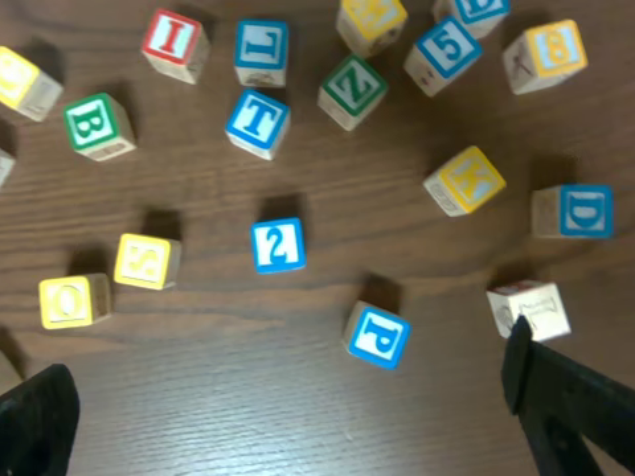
What's the left-right separation from the fingertips to the green-marked cube seen at (x=355, y=87) (mm)?
Answer: right 43 millimeters
What is the remaining forward travel for the fingers to reach the block seen at (x=545, y=58) (mm)?
Answer: approximately 211 millimeters
Tell me the sideways distance I'd have to cover to line up with the block seen at (x=545, y=58). I need it in mm.
Answer: right 160 millimeters
I'd like to know the vertical offset, gripper frame, from my fingers' line to the green-marked cube seen at (x=355, y=87). I need it in mm.
Answer: up 45 millimeters
In the gripper frame, how far must I translate up or down so I'm aligned with the block seen at (x=545, y=58) (mm)?
Answer: up 62 millimeters
How far ahead along the tool axis is the green-marked cube seen at (x=355, y=87) from the TCP (mm)?
Answer: approximately 203 millimeters
